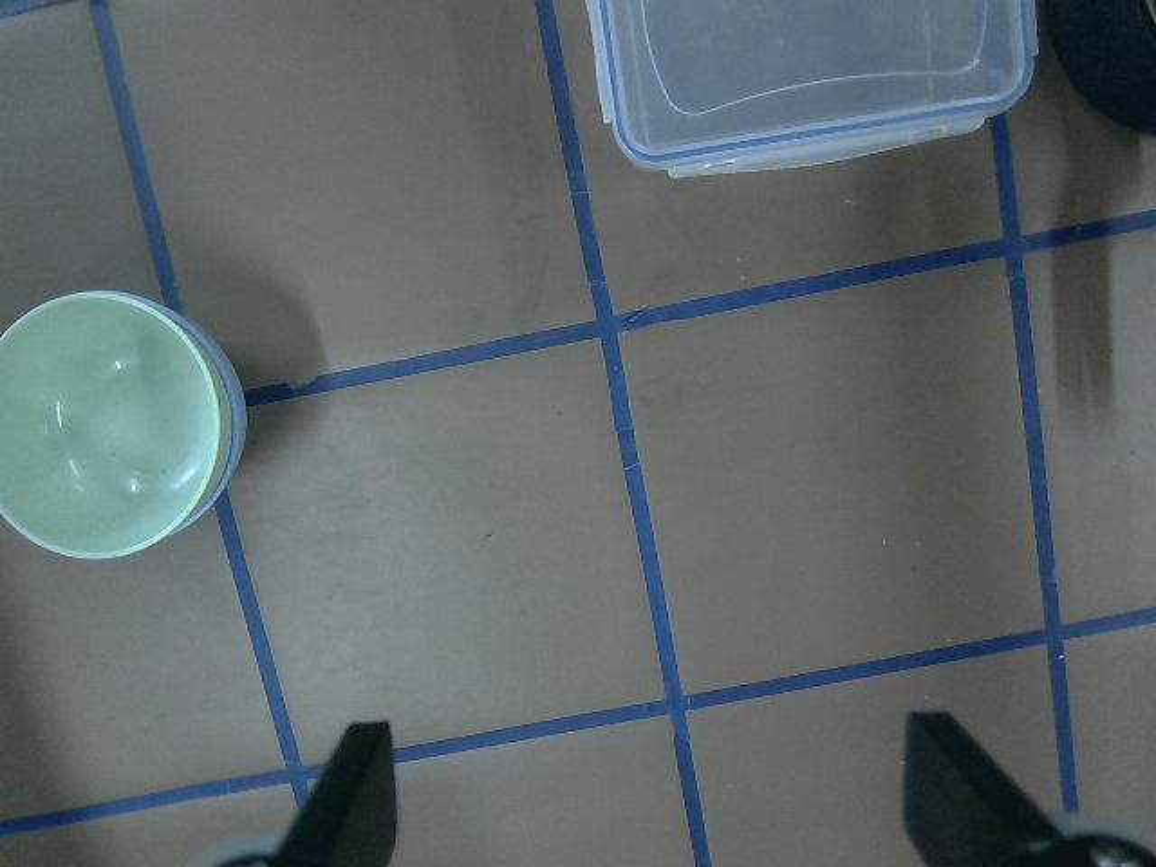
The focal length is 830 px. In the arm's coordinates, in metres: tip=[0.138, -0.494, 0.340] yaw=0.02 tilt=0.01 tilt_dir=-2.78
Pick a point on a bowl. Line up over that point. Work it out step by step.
Bowl: at (121, 425)
Spot straight below the gripper: (610, 475)
Gap right in the picture: about -0.283 m
Gap up in the picture: about 0.037 m
Picture right, in the arm's axes = (cos(yaw), sin(yaw)) = (cos(0.02), sin(0.02)) = (1.000, 0.020)
Picture up, in the arm's axes = (-sin(yaw), cos(yaw)) = (-0.020, 1.000)
Move = gap right * picture right + gap up * picture up = -0.283 * (1.000, 0.020) + 0.037 * (-0.020, 1.000) = (-0.284, 0.031) m
Goal = tip + move = (0.138, -0.494) + (-0.284, 0.031) = (-0.146, -0.463) m
Distance to move = sqrt((-0.284)^2 + 0.031^2) = 0.286 m
Lined up before moving (within 0.02 m)? 0.286 >= 0.02, so no
